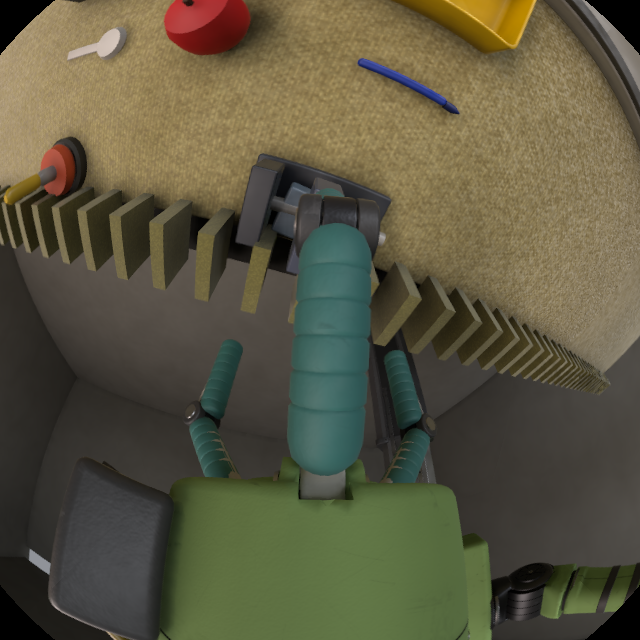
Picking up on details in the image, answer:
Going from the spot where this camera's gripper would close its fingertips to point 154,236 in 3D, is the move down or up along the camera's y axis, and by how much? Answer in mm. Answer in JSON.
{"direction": "up", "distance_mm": 76}

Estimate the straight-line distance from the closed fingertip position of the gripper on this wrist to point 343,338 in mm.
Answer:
93

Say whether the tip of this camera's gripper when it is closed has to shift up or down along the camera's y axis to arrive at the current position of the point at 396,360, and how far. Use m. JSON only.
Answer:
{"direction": "down", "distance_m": 0.027}

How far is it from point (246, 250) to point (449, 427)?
288.2cm

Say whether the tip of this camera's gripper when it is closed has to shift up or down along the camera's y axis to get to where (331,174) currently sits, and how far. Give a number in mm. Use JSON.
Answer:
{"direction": "up", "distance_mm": 137}

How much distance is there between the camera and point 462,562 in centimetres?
2.9

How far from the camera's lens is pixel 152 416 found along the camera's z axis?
8.209 feet

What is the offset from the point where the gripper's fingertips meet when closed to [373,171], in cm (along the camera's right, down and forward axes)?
(5.5, -14.6, 8.7)

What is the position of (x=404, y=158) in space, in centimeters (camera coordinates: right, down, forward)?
(8.5, -16.2, 20.6)

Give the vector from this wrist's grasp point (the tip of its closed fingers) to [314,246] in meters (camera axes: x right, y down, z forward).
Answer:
(0.000, -0.010, -0.089)

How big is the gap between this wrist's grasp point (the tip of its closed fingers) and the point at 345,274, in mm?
91

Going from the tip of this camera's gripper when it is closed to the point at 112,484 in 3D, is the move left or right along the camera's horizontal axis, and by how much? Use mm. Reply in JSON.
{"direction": "left", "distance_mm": 36}

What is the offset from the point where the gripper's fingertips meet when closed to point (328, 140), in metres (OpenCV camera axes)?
(0.009, -0.168, 0.066)

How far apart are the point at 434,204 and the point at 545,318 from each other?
36.8 centimetres

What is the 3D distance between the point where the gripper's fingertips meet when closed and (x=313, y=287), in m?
0.090

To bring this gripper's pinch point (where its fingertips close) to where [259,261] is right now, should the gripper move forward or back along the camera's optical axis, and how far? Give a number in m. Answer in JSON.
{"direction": "forward", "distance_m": 0.087}

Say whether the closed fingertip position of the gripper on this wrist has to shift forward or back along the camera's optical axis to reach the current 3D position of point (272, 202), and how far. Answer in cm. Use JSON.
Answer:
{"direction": "forward", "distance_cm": 7.7}

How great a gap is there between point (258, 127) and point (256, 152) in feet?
0.087

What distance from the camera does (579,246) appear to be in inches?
9.58

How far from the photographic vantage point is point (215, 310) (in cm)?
144.1
